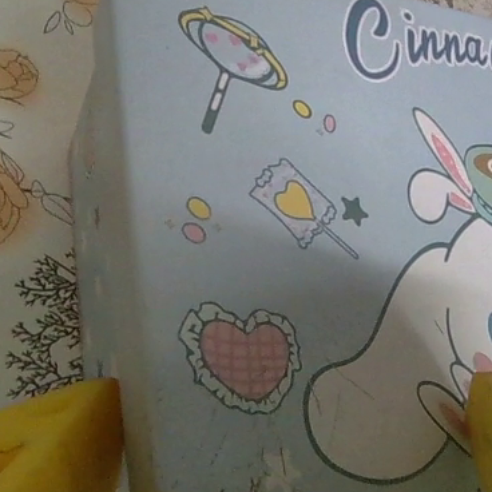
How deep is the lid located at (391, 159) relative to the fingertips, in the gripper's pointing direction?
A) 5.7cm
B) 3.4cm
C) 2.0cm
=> B
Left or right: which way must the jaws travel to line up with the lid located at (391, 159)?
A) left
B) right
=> B
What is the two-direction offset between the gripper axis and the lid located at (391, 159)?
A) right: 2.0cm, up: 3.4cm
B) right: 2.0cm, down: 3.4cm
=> A
